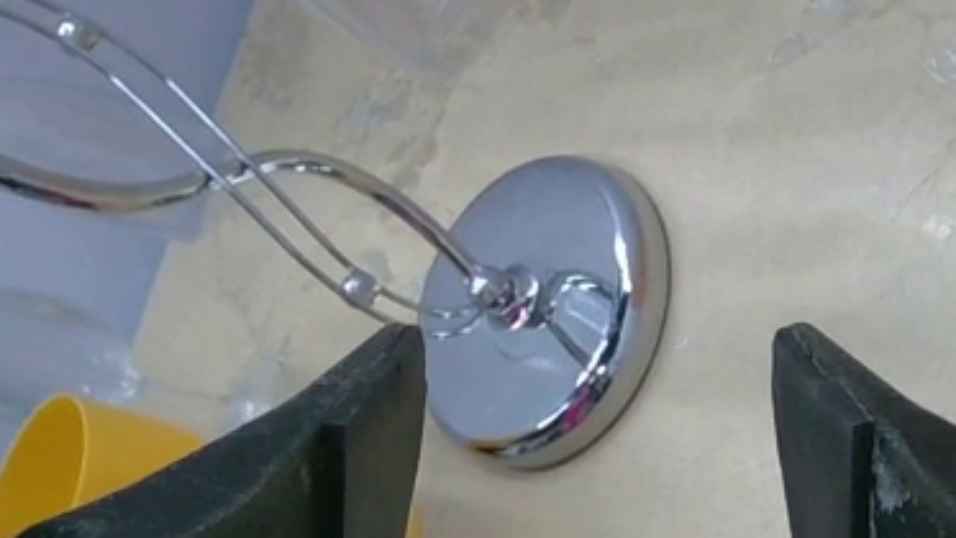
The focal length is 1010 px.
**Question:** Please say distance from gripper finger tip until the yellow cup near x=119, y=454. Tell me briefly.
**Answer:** It measures 30.2 centimeters.

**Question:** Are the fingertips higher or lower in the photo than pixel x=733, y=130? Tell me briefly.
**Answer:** In the photo, the fingertips appear lower than pixel x=733, y=130.

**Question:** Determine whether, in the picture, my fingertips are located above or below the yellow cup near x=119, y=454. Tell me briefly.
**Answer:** The fingertips appear above the yellow cup near x=119, y=454 in the picture.

